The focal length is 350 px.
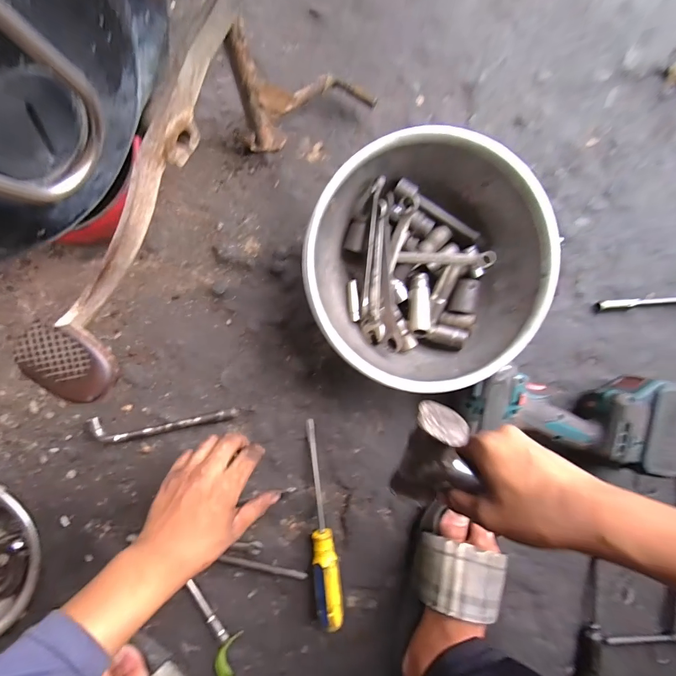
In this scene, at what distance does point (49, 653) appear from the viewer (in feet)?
0.744

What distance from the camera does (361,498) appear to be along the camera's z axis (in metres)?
0.455

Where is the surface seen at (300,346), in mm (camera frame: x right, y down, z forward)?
(-49, 11, 448)

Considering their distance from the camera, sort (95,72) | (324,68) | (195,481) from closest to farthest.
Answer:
(95,72) → (195,481) → (324,68)

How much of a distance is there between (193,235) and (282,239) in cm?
11.1

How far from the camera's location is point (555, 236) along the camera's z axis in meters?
0.381

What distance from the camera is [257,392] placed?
1.446 ft

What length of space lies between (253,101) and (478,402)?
0.415 m

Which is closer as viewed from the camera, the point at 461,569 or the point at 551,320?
the point at 461,569

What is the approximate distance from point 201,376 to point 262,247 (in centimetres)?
17.7

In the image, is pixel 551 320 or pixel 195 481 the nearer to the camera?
pixel 195 481

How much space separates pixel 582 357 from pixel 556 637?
0.388 metres

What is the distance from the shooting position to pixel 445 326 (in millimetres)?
428

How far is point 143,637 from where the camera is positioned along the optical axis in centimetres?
41.9

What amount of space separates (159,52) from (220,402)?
355 millimetres

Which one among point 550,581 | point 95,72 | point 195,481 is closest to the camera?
point 95,72

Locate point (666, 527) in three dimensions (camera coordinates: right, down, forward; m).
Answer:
(0.189, 0.110, 0.207)

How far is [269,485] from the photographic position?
1.446ft

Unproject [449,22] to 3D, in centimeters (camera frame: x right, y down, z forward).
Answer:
(13.7, -39.4, 45.8)

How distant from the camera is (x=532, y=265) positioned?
39.9 centimetres

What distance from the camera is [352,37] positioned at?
44.0 cm

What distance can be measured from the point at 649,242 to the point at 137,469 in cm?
72.9
